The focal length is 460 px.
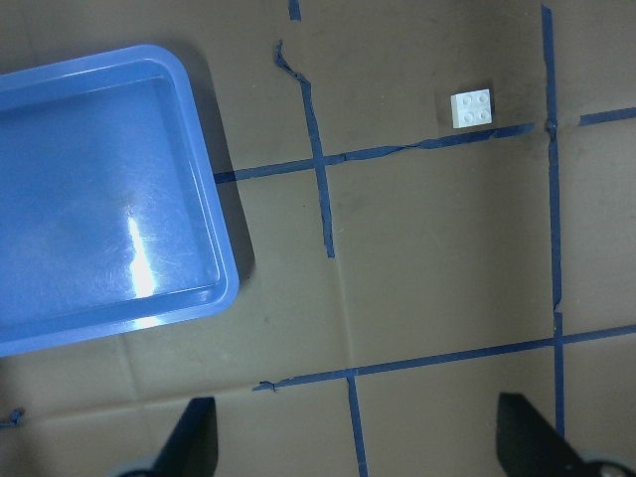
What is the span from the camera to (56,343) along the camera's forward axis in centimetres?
47.8

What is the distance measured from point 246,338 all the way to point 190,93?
0.263 meters

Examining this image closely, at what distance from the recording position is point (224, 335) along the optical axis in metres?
0.509

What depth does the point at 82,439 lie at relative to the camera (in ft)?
1.766

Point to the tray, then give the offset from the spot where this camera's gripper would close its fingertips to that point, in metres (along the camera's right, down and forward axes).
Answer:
[99, 199], offset (-0.241, -0.097, 0.311)

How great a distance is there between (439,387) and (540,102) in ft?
1.070

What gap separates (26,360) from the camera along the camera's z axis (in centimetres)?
51.3

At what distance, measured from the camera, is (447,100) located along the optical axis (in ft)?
1.493

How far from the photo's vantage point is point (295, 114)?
0.455 metres

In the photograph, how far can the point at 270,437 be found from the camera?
21.31 inches

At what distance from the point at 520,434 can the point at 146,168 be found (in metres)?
0.428

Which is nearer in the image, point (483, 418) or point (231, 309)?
point (231, 309)

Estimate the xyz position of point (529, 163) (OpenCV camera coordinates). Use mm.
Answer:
(211, -74, 471)

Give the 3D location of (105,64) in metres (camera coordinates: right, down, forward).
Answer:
(-0.197, -0.155, 0.413)

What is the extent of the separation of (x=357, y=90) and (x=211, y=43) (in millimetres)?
147

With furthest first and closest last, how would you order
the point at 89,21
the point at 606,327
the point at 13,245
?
the point at 606,327 → the point at 13,245 → the point at 89,21

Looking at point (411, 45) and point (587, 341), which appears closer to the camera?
point (411, 45)

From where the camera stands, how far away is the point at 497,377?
0.529 metres
